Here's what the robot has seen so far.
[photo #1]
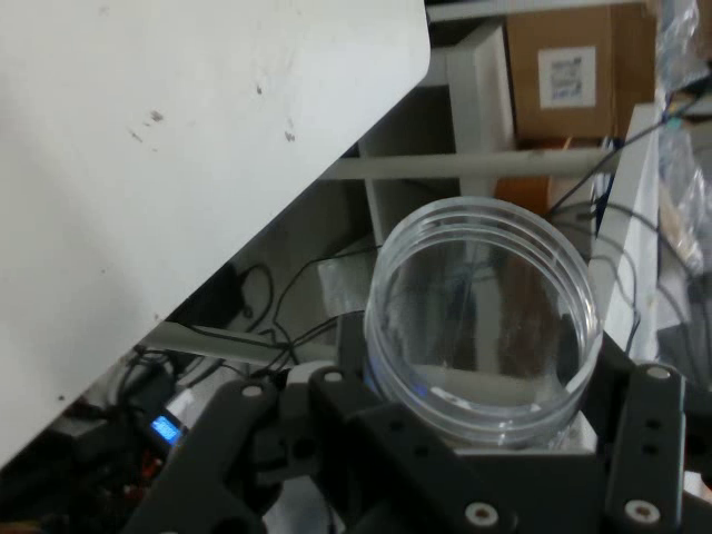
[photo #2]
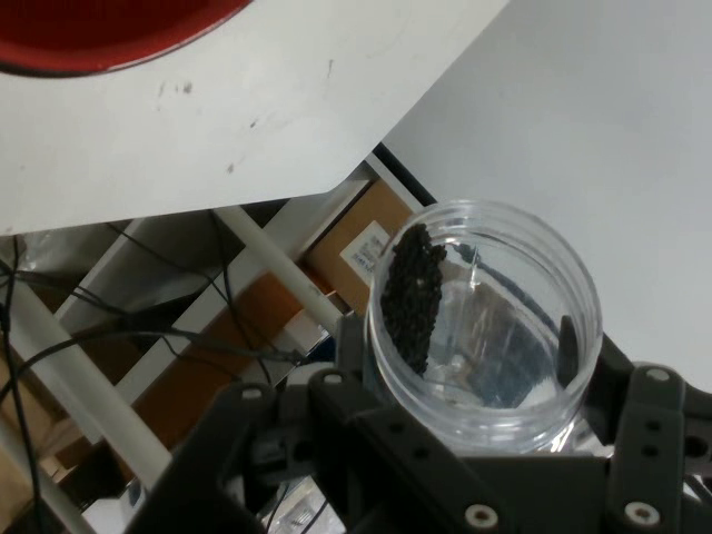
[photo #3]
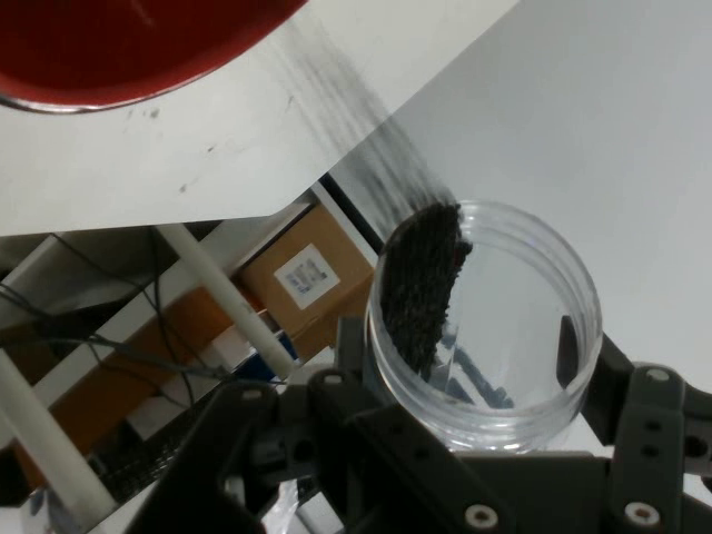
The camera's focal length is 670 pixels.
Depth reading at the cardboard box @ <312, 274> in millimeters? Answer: It's roughly 1319 mm from the lens.
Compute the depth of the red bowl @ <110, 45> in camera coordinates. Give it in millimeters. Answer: Roughly 216 mm.
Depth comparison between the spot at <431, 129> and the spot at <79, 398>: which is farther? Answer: The spot at <79, 398> sits farther back.
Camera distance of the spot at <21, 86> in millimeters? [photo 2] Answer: 269 mm.
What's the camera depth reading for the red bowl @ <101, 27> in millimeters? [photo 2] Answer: Roughly 194 mm from the viewpoint.
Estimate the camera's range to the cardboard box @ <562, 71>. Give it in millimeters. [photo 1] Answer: The depth is 1172 mm.
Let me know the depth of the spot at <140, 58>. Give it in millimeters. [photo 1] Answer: About 373 mm from the camera.
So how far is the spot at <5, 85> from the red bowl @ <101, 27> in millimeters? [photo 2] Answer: That's roughly 92 mm.
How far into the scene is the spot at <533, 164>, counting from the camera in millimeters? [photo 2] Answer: 1009 mm.
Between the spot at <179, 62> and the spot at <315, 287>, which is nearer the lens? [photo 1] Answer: Looks like the spot at <179, 62>.
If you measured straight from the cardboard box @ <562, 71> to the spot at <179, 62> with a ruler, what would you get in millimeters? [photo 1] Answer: Around 926 mm.
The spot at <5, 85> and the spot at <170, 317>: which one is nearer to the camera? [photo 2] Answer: The spot at <5, 85>, it seems.
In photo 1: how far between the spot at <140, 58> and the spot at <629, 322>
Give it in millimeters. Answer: I'd say 656 mm.
